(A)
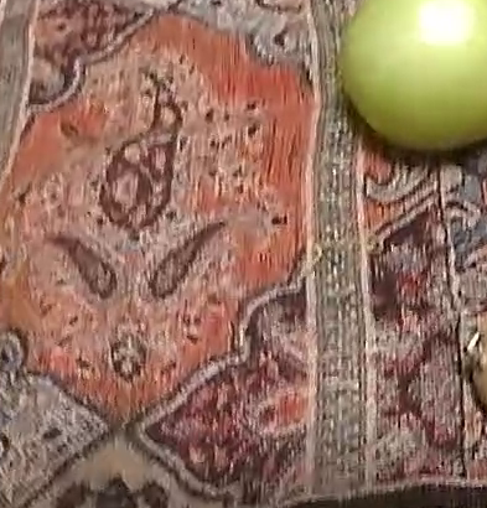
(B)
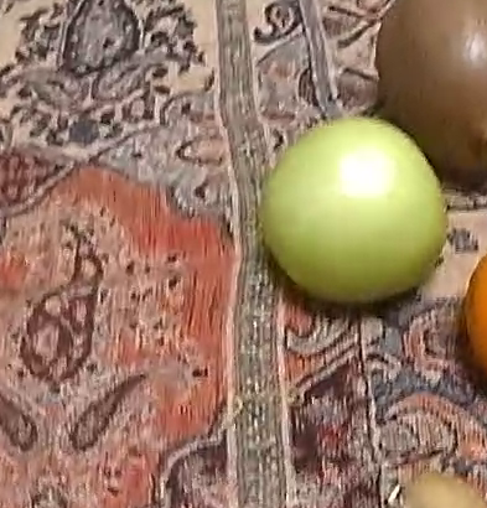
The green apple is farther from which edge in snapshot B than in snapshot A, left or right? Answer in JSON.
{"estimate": "right"}

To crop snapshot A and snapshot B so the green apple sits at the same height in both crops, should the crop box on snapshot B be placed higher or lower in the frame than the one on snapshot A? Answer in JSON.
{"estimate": "lower"}

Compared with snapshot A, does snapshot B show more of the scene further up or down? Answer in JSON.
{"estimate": "up"}

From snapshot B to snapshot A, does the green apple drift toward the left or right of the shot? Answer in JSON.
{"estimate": "right"}

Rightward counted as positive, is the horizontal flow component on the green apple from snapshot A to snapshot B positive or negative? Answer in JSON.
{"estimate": "negative"}

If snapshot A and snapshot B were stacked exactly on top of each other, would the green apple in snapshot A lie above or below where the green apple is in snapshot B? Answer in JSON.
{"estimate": "above"}

